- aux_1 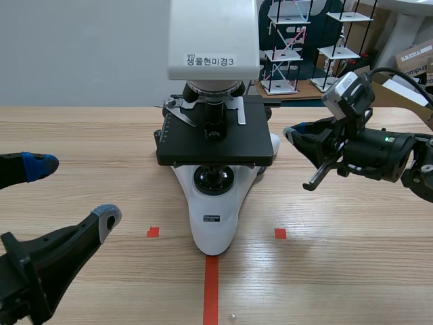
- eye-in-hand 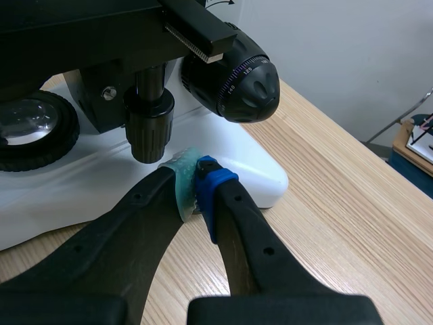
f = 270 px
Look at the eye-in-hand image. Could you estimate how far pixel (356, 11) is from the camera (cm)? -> Approximately 89.8 centimetres
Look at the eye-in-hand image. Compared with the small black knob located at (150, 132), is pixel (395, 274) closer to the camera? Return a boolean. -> False
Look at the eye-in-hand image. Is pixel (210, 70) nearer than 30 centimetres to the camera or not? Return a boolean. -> True
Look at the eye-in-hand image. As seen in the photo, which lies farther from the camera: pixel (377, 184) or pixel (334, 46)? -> Pixel (334, 46)
